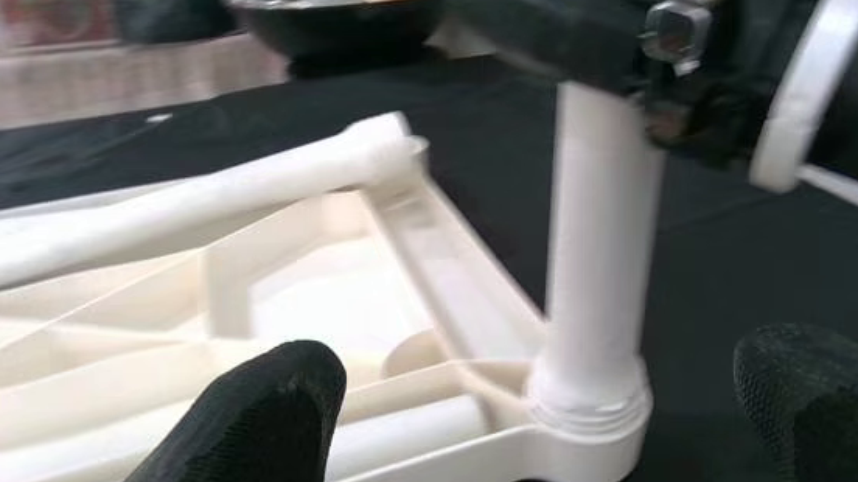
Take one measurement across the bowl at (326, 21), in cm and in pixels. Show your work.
True span ≈ 26.4 cm
Opposite edges: (234, 11), (430, 34)
Span in the image = √((430 − 234)² + (34 − 11)²) = 197 px
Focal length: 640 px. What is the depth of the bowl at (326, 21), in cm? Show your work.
Distance from the camera = focal length × true span ÷ span in the image = 640 × 26.4 ÷ 197 = 85.8 cm
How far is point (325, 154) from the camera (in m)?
0.45
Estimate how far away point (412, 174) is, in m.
0.47
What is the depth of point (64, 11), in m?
0.95
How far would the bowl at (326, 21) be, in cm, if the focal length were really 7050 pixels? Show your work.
Distance from the camera = focal length × true span ÷ span in the image = 7050 × 26.4 ÷ 197 = 944.8 cm
